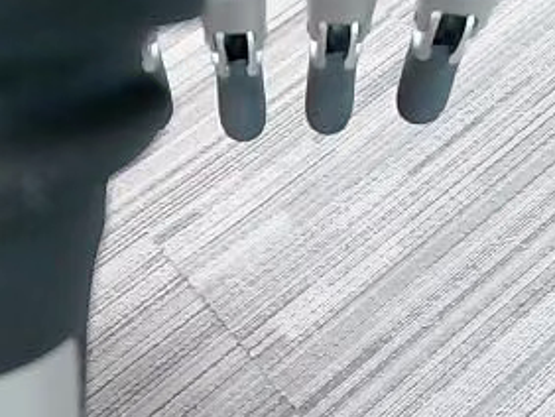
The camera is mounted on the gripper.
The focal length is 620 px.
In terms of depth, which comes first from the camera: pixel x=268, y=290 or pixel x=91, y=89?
Pixel x=91, y=89, I think.
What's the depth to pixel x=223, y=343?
I'd estimate 60.3 cm.
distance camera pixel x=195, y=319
Looks like 62.0 cm.
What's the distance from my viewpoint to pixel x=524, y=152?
Looks like 69.9 cm.
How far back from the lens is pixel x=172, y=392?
That's 57.8 cm.
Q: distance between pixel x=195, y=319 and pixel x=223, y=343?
About 4.0 cm, straight-line.
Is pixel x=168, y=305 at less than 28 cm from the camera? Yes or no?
No.
